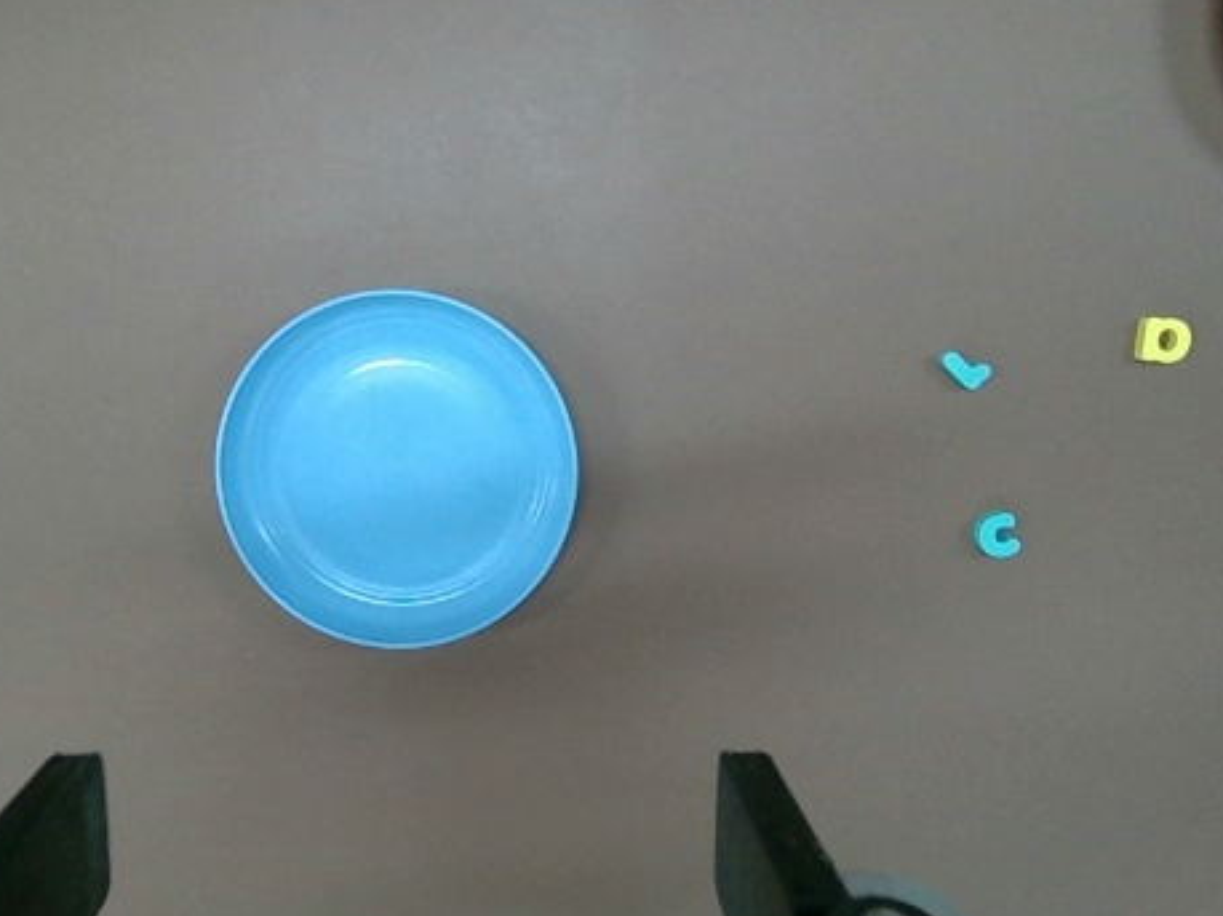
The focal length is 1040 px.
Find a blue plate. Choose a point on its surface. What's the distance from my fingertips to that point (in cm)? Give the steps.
Where the fingertips would meet: pixel (416, 774), depth: about 16.4 cm
Blue plate: pixel (399, 458), depth: about 57.9 cm
Forward = object depth - fingertip depth = 57.9 - 16.4 = 41.5 cm
Right of the fingertips: about -3.5 cm
Down from the fingertips: about -2.0 cm
Straight-line distance = sqrt(forward^2 + right^2 + down^2) = sqrt(41.5^2 + (-3.5)^2 + (-2.0)^2) = 41.7 cm
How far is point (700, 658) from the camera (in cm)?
58.8
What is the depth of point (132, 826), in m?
0.611
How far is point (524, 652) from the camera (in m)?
0.592
